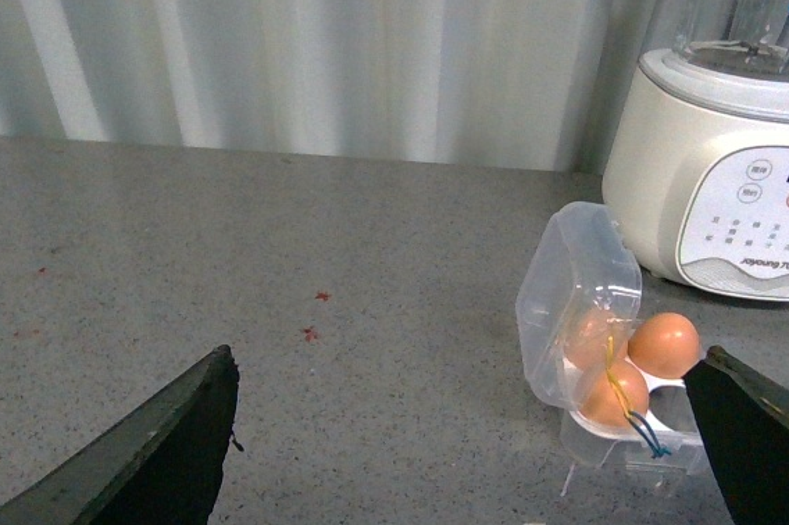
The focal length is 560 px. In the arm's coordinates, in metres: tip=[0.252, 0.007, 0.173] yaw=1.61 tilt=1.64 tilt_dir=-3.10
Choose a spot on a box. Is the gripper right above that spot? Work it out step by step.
Box: at (661, 431)
Going straight down, the gripper lands: below the picture
Error right in the picture ≈ 0.135 m
Error up in the picture ≈ 0.151 m
Picture right, in the arm's axes = (cos(yaw), sin(yaw)) = (cos(1.61), sin(1.61)) = (-0.039, 0.999)
Picture up, in the arm's axes = (-sin(yaw), cos(yaw)) = (-0.999, -0.039)
Move = error right × picture right + error up × picture up = 0.135 × (-0.039, 0.999) + 0.151 × (-0.999, -0.039) = (-0.156, 0.129) m
Target = tip + move = (0.252, 0.007) + (-0.156, 0.129) = (0.096, 0.136) m
Distance to move = √((-0.156)² + 0.129²) = 0.202 m
Lined up (within 0.02 m)? 0.202 ≥ 0.02, so no
